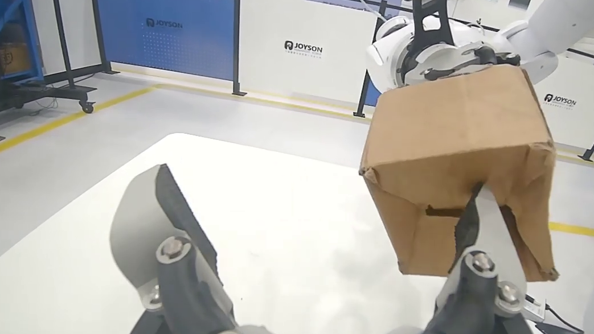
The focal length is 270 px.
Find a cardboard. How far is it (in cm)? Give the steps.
Position in the image: (439, 138)
Endpoints: (363, 176), (552, 172)
Size in the image = sqrt((552 - 363)**2 + (176 - 172)**2) = 189 px
Physical size ~ 7.7 cm
Distance = focal length * physical size / size in the image = 270 * 7.7 / 189 = 11.0 cm
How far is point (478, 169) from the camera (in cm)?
11.4
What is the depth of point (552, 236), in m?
1.699
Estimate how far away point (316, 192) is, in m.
0.571
